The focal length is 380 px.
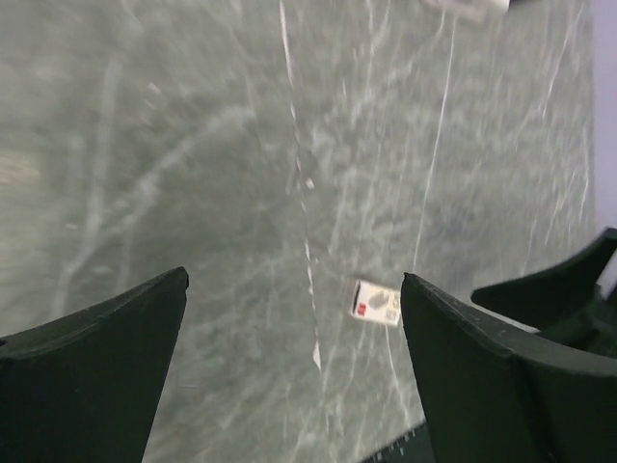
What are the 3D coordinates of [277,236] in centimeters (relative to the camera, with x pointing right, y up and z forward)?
(-2.3, -0.2, 28.4)

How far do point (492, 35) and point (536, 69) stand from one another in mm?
112

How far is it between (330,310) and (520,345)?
24.3 cm

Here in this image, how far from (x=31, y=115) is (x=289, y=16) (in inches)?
7.41

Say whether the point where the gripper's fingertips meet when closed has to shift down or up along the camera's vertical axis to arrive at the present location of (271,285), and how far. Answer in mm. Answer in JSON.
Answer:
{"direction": "down", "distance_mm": 21}

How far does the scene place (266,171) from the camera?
277mm

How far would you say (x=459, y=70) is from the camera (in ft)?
1.334

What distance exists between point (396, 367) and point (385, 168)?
0.626 feet

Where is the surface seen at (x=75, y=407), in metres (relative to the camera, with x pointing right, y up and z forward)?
(-0.049, -0.037, 0.079)

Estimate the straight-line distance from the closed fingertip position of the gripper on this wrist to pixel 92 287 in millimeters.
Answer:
136

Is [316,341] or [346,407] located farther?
[346,407]

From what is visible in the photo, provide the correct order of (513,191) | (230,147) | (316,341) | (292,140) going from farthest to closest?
1. (513,191)
2. (316,341)
3. (292,140)
4. (230,147)

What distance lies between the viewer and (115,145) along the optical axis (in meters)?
0.220

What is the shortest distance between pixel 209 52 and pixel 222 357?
20.7 centimetres

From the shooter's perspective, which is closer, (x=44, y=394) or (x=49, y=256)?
(x=44, y=394)

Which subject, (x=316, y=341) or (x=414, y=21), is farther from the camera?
(x=414, y=21)

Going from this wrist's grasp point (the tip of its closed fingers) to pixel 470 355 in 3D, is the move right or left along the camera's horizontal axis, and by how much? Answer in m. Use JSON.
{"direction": "right", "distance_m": 0.042}

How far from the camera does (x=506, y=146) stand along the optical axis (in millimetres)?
466

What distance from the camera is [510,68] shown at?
466mm

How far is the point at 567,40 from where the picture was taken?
0.555 metres

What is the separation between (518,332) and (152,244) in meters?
0.207

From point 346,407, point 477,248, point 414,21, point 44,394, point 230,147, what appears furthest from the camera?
point 477,248

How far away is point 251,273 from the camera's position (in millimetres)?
273

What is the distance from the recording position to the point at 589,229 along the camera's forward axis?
2.054ft

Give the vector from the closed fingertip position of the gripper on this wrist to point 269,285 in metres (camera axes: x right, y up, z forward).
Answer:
(-0.022, -0.021, 0.133)

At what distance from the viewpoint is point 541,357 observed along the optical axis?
0.223 feet

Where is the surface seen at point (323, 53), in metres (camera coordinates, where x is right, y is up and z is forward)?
(0.013, 0.145, 0.303)
